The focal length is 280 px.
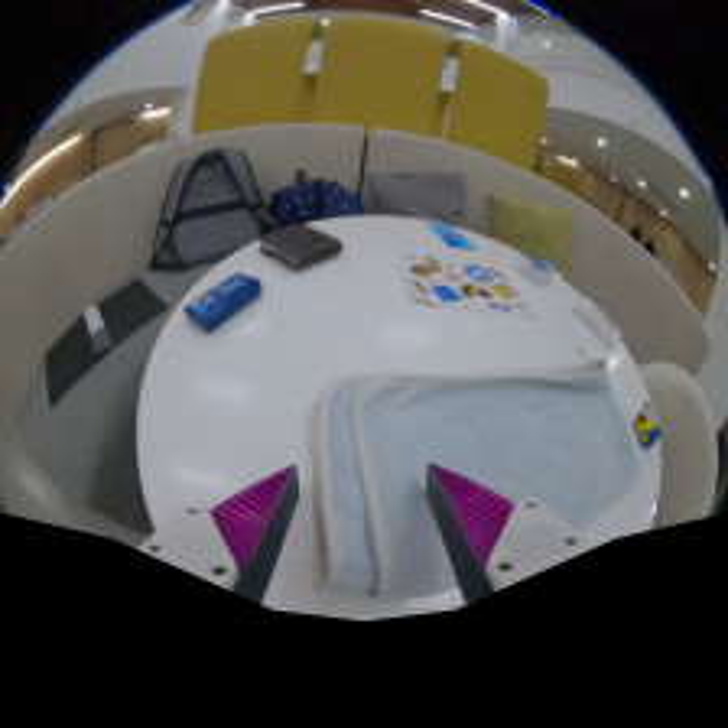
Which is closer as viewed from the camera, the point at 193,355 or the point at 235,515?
the point at 235,515

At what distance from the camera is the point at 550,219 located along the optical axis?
0.900 metres

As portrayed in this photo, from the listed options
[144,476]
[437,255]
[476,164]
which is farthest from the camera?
[476,164]

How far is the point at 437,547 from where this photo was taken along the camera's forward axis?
0.576 ft

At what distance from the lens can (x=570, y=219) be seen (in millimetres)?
885

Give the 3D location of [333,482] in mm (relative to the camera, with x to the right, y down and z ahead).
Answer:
(-24, 92, 205)

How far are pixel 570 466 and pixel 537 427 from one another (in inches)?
2.33

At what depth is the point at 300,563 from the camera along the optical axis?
0.519 ft

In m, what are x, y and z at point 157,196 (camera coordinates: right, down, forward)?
(-0.762, -0.613, 0.682)

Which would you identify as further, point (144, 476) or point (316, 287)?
point (316, 287)

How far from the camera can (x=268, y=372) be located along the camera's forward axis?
0.883ft

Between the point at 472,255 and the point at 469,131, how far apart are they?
102.8cm

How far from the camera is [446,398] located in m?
0.268

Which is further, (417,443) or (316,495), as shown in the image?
(417,443)

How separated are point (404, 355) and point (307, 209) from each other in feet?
2.801

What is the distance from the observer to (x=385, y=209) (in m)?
1.015

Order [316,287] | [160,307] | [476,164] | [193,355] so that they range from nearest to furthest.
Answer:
[193,355], [316,287], [160,307], [476,164]

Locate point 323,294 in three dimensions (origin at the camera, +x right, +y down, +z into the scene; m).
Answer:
(-0.054, -0.091, 0.365)

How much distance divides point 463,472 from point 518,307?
321 mm

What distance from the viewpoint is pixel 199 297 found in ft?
1.003

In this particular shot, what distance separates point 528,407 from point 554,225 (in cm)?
110.9

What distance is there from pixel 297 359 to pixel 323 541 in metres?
0.177

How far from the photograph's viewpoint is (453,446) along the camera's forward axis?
0.763 feet
